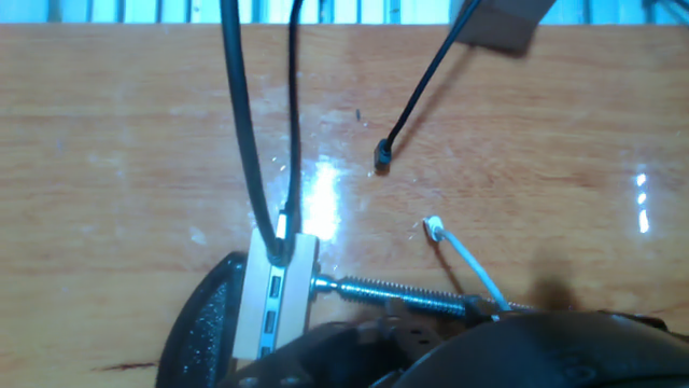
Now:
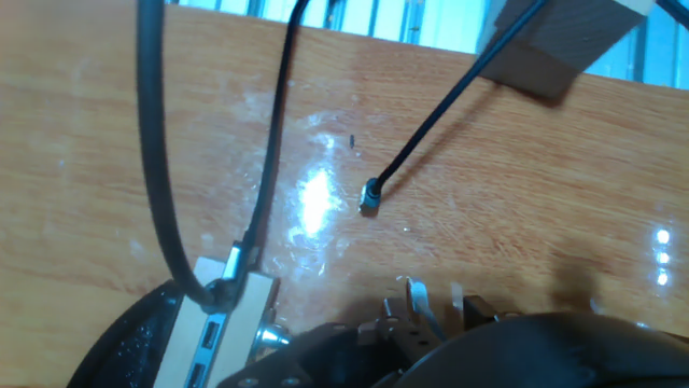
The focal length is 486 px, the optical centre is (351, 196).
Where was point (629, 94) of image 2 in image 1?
[582, 36]
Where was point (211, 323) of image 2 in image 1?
[274, 277]
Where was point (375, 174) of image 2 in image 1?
[383, 137]
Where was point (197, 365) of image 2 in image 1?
[269, 312]
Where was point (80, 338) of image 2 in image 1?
[163, 314]
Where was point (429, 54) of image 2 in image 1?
[410, 30]
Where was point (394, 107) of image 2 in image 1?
[388, 80]
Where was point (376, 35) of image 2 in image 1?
[363, 21]
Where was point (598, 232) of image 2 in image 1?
[574, 155]
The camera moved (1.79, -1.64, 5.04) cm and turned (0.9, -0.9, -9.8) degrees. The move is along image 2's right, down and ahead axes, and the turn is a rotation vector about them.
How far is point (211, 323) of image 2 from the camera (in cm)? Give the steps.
In image 1: (274, 277)
Lens distortion: small
Without the rotation = (274, 277) rotated by (-0.9, 0.9, 9.8) degrees = (268, 271)
Shift in x = 268 − 211 = 57 px
Pixels from centre = 268 − 351 = -83 px
Depth = (focal length × move right − pixels from centre × move ahead) ÷ shift = (486 × 1.79 − (-83) × 5.04) ÷ 57 = (869.94 − (-418.32)) ÷ 57 = 1288.26 ÷ 57 = 22.6 cm
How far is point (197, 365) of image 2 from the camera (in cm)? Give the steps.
In image 1: (269, 312)
Lens distortion: small
Without the rotation = (269, 312) rotated by (-0.9, 0.9, 9.8) degrees = (257, 305)
Shift in x = 257 − 197 = 60 px
Pixels from centre = 257 − 351 = -94 px
Depth = (focal length × move right − pixels from centre × move ahead) ÷ shift = (486 × 1.79 − (-94) × 5.04) ÷ 60 = (869.94 − (-473.76)) ÷ 60 = 1343.7 ÷ 60 = 22.4 cm
